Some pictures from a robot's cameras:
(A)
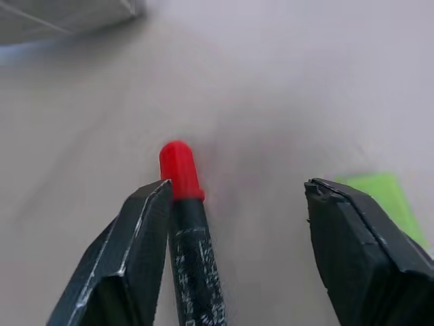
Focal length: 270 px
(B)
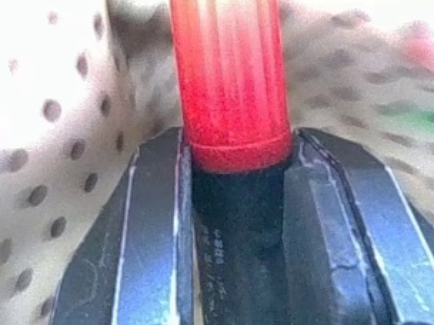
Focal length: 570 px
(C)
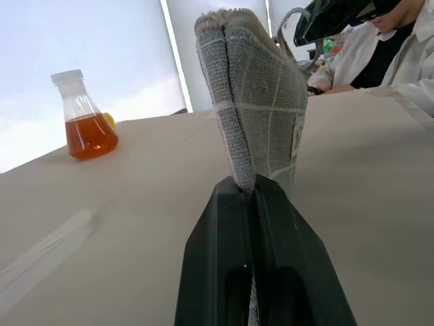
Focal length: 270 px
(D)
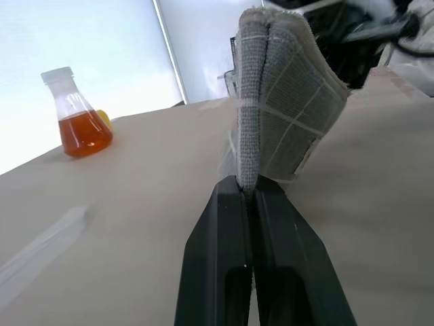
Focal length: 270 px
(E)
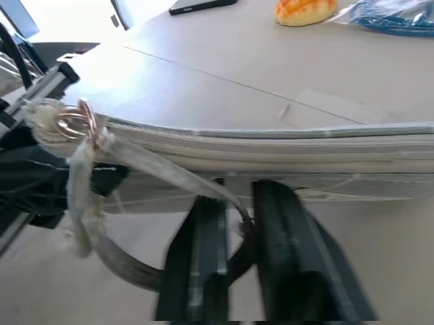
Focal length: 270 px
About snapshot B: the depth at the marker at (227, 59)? 3.3 inches from the camera.
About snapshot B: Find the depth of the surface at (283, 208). Close to 3.6 inches.
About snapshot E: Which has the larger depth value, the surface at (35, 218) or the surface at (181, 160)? The surface at (35, 218) is farther.
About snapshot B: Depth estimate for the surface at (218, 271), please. The depth is 3.9 inches.
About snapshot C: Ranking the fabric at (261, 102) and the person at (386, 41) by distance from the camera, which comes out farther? The more distant is the person.
